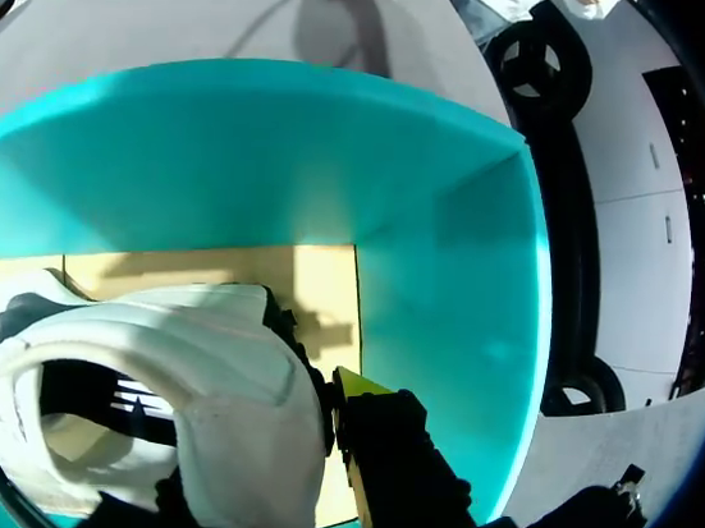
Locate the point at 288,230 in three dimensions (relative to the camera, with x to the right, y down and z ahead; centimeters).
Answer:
(-3.3, -1.7, 13.8)

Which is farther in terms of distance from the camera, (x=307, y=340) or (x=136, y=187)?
(x=307, y=340)

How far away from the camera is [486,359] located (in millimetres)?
87

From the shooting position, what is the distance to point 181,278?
0.144 meters

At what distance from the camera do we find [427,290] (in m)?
0.120

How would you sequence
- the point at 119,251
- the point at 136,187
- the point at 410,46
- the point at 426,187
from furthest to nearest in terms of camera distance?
the point at 410,46 → the point at 119,251 → the point at 426,187 → the point at 136,187

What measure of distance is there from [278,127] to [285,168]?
20mm

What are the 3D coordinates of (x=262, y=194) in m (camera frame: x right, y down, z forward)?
(-0.030, -0.024, 0.088)

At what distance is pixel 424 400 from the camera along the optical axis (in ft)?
0.398

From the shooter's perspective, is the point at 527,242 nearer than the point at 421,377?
Yes

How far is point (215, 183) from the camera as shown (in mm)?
73

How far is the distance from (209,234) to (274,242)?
0.143 ft

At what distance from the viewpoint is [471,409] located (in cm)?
9.2

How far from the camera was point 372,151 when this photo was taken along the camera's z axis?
6.9 centimetres

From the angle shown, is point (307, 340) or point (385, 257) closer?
point (385, 257)

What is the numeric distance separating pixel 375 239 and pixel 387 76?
188mm

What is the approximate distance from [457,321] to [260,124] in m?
0.097

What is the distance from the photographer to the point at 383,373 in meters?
0.158

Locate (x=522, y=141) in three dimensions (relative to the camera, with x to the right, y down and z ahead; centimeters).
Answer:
(5.6, -3.9, 6.9)

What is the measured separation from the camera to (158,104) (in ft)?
0.114

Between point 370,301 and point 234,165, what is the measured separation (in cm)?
12.4

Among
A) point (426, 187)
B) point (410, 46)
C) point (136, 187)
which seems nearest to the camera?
point (136, 187)

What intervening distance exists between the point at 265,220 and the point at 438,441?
5.32 inches
